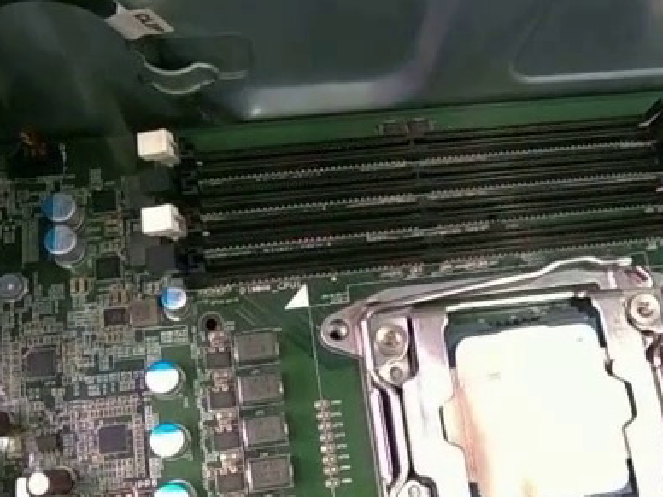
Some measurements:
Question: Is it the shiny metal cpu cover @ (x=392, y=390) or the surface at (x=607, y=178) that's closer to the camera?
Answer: the shiny metal cpu cover @ (x=392, y=390)

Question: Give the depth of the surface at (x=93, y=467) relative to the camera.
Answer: 0.161 m

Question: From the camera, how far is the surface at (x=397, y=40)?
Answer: 0.174 m

